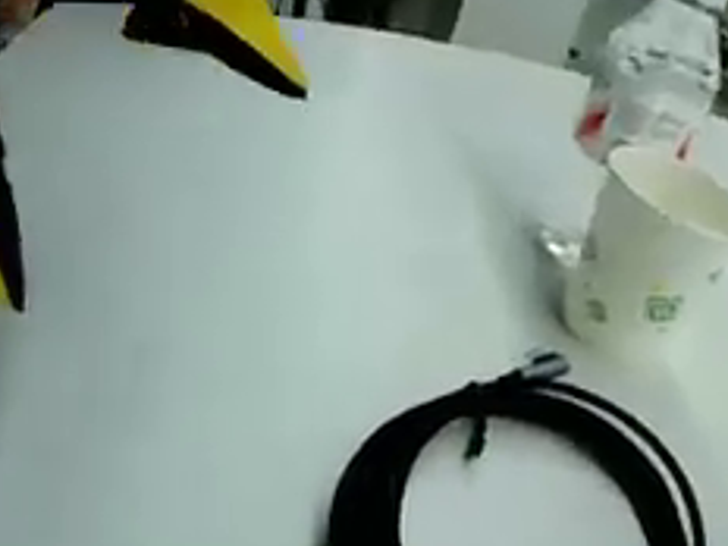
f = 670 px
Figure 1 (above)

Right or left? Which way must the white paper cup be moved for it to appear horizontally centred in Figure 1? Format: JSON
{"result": "left"}

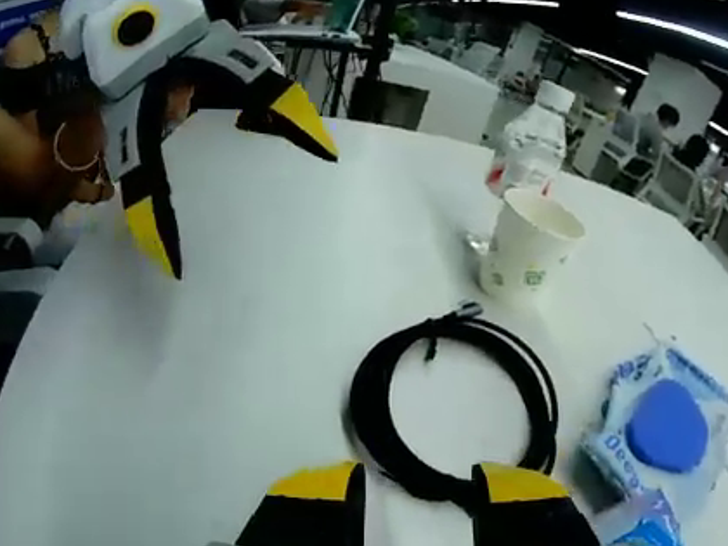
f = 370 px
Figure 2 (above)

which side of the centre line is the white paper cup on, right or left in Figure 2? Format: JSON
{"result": "right"}

